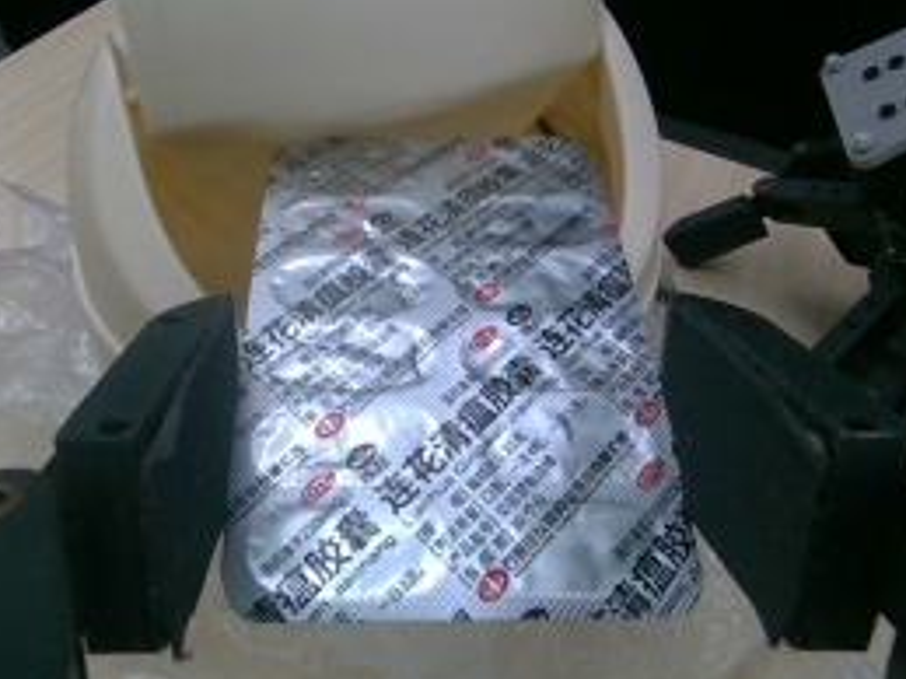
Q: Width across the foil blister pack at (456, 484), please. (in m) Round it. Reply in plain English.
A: Edge to edge, the foil blister pack at (456, 484) spans 0.05 m.
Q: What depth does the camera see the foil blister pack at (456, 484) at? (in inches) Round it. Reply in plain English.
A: Looking through the camera, the foil blister pack at (456, 484) is about 4 in away.
